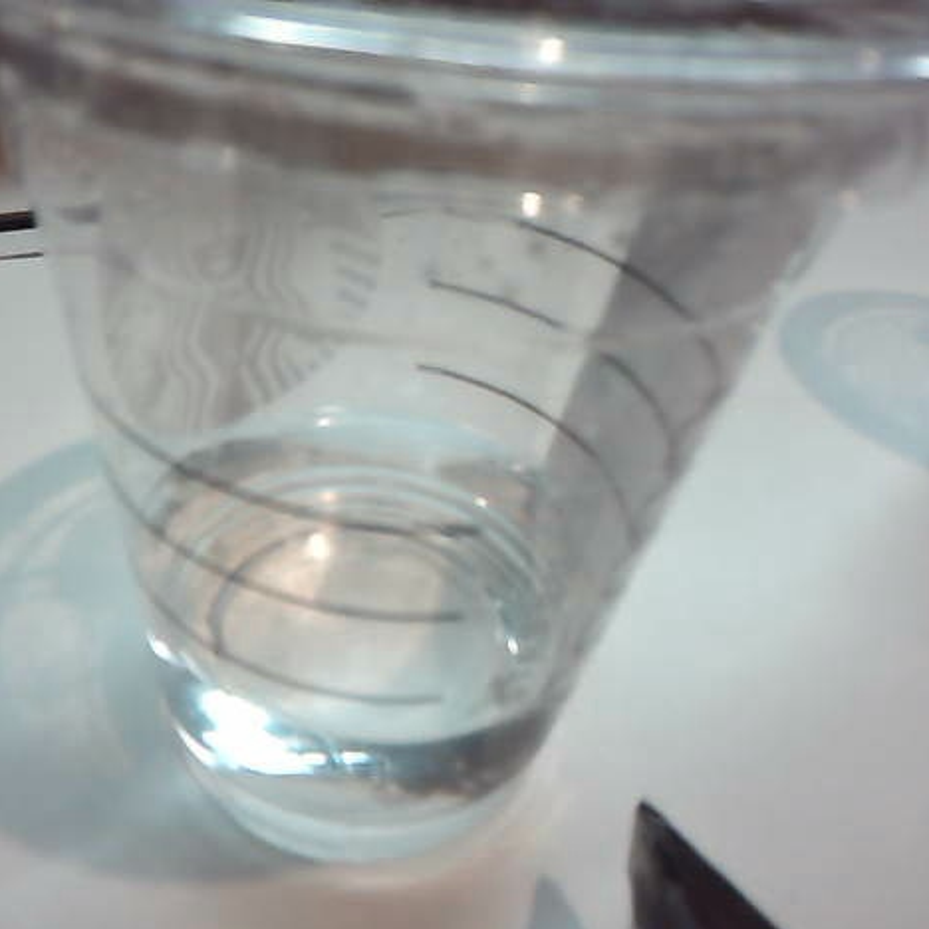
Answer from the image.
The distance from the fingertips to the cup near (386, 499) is 3.9 inches.
